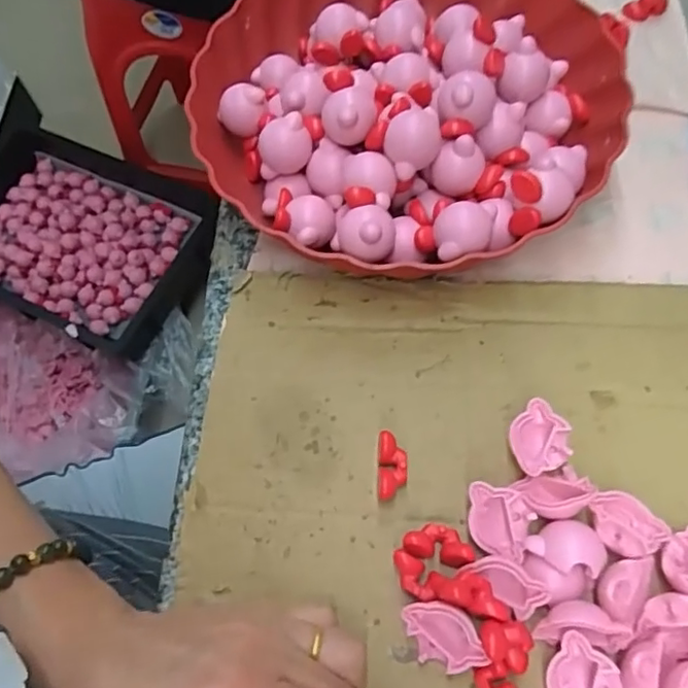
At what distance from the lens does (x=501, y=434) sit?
0.31 metres

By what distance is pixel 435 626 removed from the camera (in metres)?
0.26

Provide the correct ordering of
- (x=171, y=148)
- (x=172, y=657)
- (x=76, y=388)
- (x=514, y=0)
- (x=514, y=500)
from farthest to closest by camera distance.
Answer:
(x=171, y=148), (x=76, y=388), (x=514, y=0), (x=514, y=500), (x=172, y=657)

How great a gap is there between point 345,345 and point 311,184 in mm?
95

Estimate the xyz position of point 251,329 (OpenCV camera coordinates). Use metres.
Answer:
(-0.051, -0.008, 0.337)

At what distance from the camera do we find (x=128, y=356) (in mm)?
1038

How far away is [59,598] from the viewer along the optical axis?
244 mm

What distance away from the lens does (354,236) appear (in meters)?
0.30

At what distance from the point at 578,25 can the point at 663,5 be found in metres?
0.11

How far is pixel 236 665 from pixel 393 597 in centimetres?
8.9

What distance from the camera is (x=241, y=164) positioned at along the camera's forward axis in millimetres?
372

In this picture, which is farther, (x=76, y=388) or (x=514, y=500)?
(x=76, y=388)

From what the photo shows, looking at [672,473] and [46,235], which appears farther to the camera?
[46,235]

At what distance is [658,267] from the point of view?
0.35 meters

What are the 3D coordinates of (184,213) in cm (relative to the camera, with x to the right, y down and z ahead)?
(-29.9, -24.3, 113.3)

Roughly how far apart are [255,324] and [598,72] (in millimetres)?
253

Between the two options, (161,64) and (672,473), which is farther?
(161,64)

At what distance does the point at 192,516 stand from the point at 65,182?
109.4 centimetres

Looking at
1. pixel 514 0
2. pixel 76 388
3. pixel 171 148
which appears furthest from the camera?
pixel 171 148

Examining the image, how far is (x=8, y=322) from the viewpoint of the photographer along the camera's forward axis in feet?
3.85

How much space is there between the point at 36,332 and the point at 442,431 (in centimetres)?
103.4

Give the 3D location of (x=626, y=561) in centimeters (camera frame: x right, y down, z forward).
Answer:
(12.0, 9.3, 26.2)

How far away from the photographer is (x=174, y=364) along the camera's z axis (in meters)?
1.06
